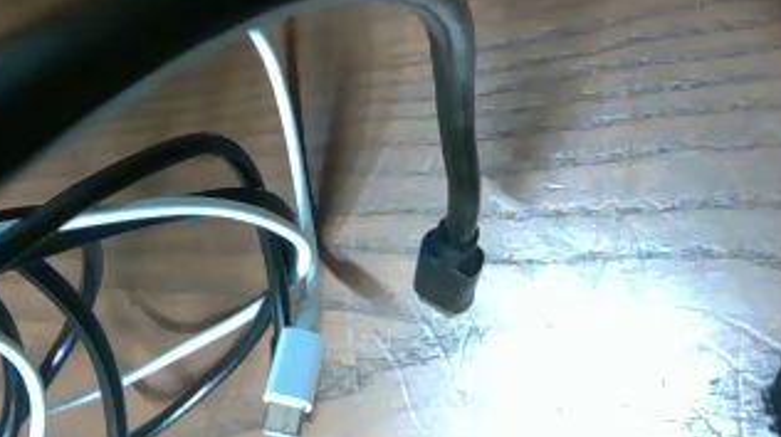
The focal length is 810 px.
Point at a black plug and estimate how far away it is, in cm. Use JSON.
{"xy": [448, 270], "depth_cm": 17.2}
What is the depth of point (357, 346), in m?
0.192
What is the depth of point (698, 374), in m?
0.160
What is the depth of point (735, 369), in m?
0.157
